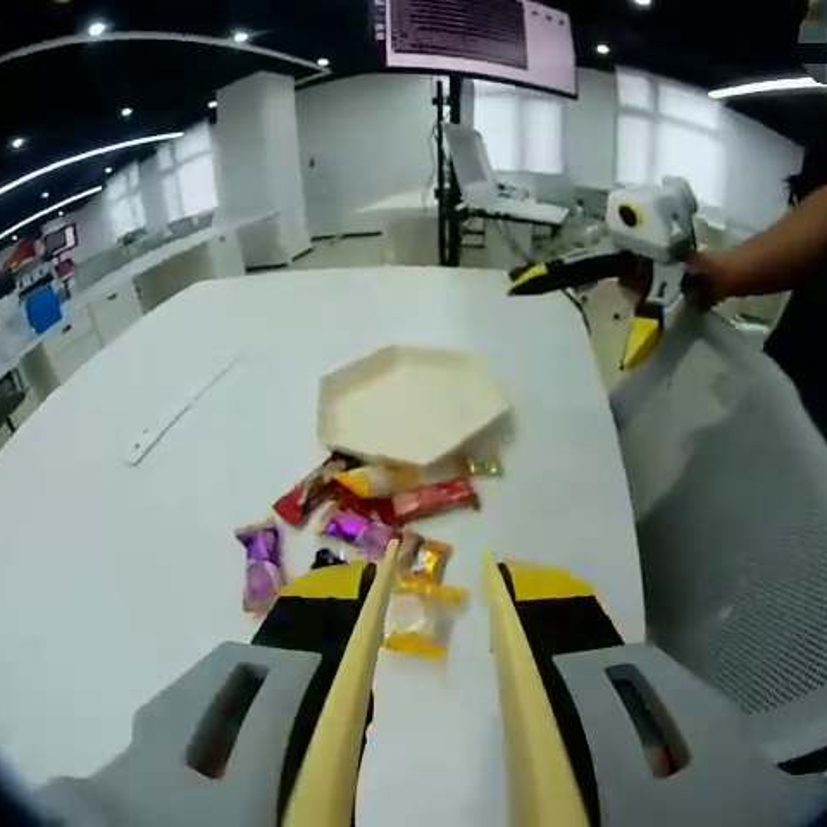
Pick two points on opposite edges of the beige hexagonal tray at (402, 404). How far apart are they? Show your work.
True size ≈ 21.3 cm
Edges: (319, 405), (509, 405)
Apparent size = 509 − 319 = 190 px
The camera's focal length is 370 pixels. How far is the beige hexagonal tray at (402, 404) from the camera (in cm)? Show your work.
Distance from the camera = focal length × true size / apparent size = 370 × 21.3 / 190 = 41.5 cm
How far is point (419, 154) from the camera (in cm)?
375.8
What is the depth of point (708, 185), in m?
3.032
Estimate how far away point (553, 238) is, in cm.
377.5
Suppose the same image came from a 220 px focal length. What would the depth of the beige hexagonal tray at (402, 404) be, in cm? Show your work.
Distance from the camera = focal length × true size / apparent size = 220 × 21.3 / 190 = 24.7 cm
